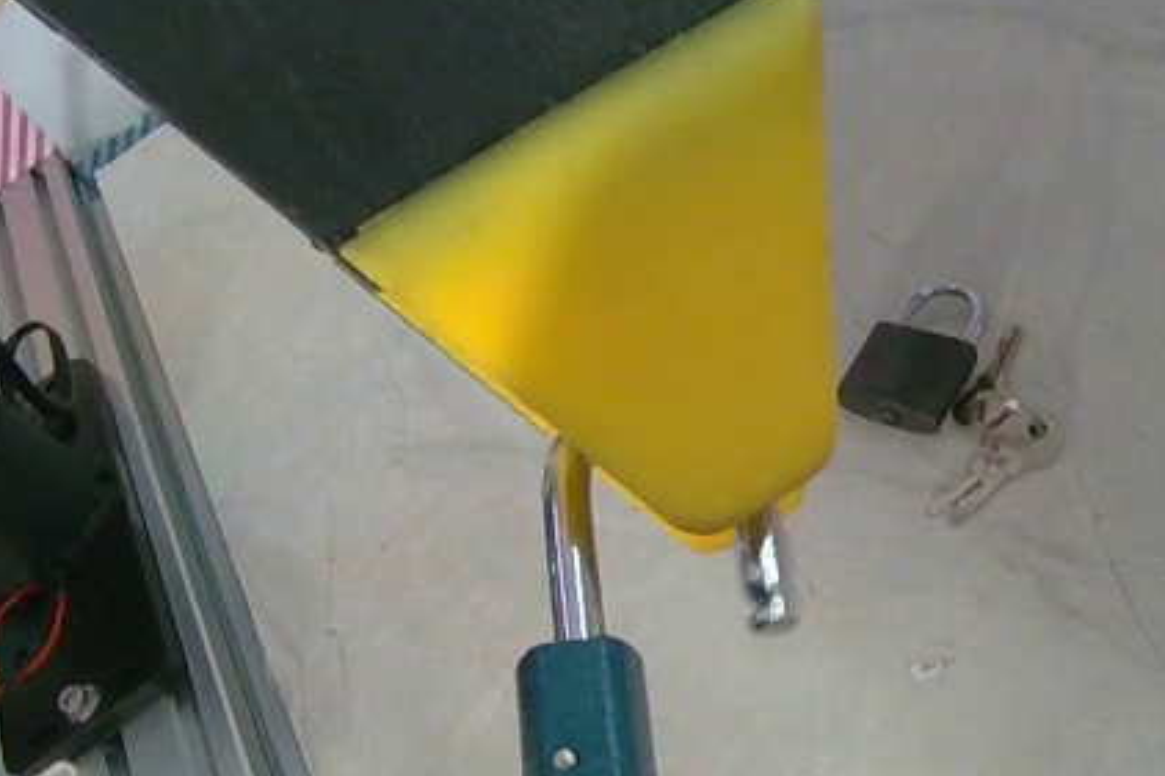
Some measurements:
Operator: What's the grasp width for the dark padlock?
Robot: 3.2 cm.
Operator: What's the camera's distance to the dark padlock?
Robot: 31.2 cm.
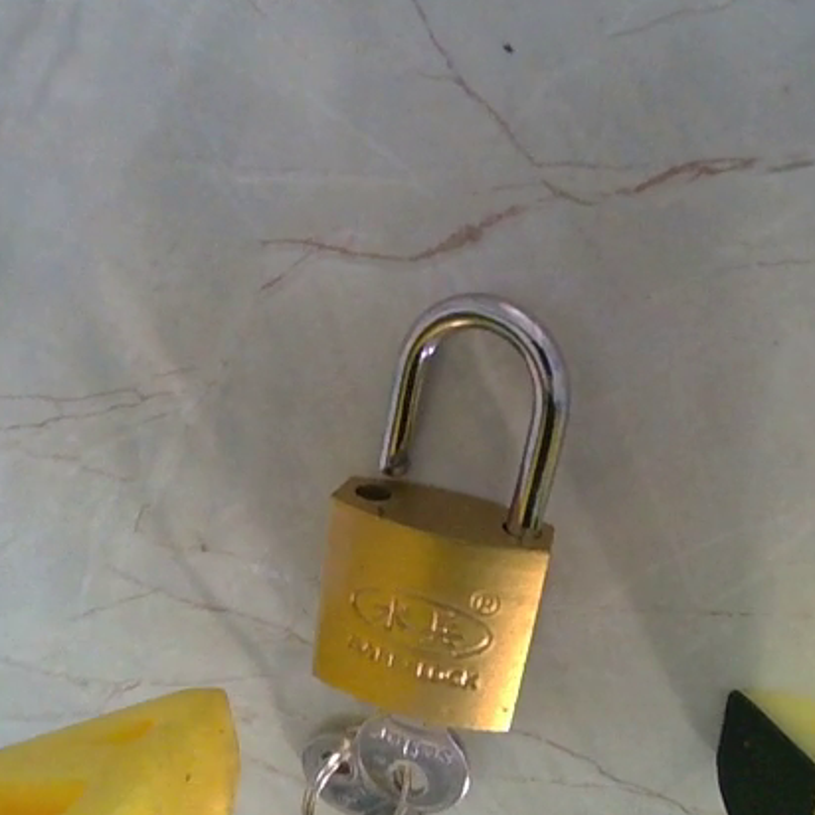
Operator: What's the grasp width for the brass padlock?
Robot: 2.4 cm.
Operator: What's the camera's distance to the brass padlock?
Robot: 8.3 cm.
